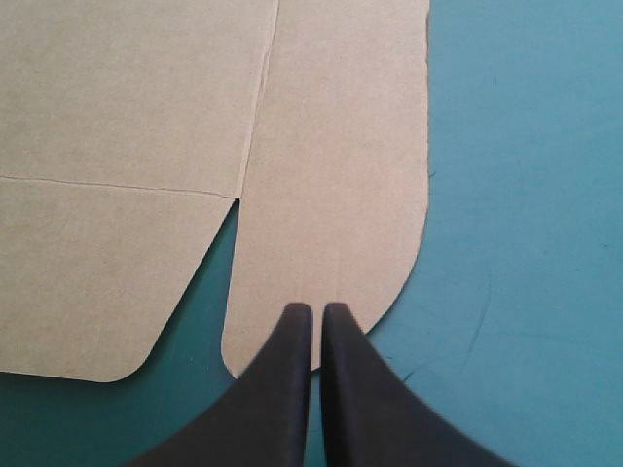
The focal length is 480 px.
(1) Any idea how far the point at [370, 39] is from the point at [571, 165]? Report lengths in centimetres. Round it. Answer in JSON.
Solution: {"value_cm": 12}
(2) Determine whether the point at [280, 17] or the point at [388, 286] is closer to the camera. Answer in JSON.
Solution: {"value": "point at [388, 286]"}
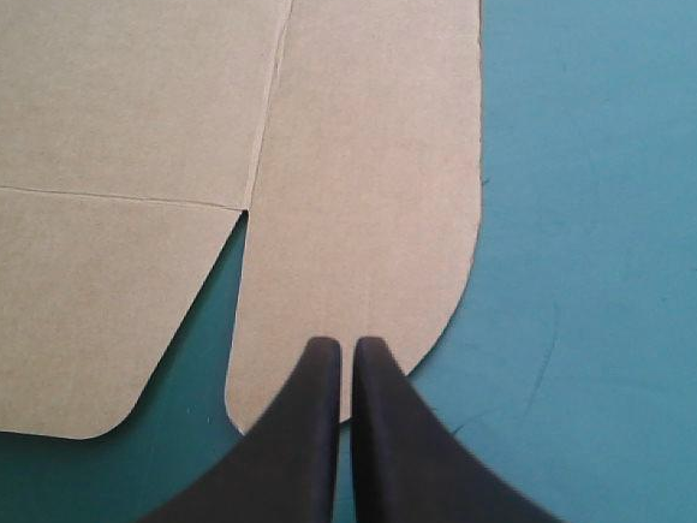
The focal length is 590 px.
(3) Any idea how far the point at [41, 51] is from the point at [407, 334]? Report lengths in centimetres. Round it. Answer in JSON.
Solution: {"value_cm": 20}
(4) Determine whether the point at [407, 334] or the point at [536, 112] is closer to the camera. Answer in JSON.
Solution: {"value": "point at [407, 334]"}
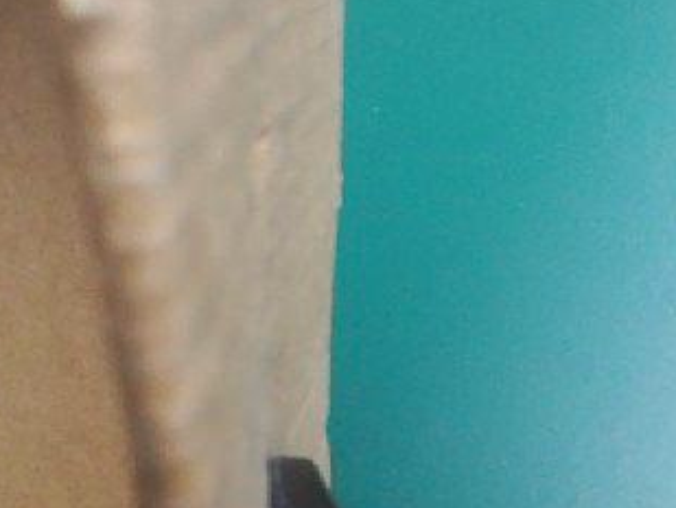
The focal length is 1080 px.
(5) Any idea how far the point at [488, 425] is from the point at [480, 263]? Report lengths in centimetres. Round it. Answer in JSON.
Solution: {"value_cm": 6}
